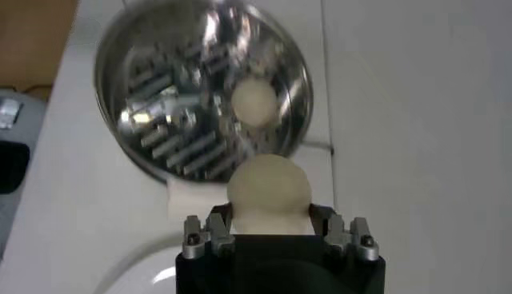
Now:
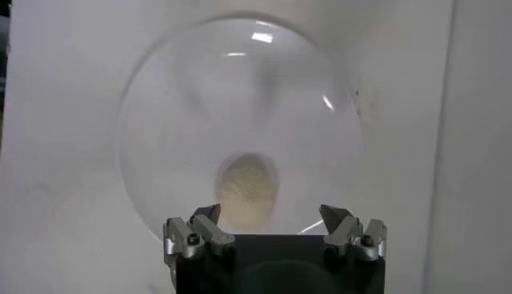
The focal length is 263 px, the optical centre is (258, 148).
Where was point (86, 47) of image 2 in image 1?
out of view
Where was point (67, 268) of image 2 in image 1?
out of view
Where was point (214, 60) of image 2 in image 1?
out of view
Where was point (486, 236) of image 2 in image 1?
out of view
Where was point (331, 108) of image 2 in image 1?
out of view
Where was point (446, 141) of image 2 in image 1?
out of view
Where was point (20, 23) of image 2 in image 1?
out of view
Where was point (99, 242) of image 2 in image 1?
out of view
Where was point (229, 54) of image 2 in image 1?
out of view
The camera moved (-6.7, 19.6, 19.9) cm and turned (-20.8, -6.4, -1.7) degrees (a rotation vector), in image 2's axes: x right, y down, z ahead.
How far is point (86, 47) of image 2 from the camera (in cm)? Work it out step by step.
Same point in image 1: out of view, so can't triangulate
Depth by eye ~ 31.3 cm
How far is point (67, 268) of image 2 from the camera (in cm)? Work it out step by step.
Same point in image 1: out of view, so can't triangulate
Depth by eye ~ 31.9 cm
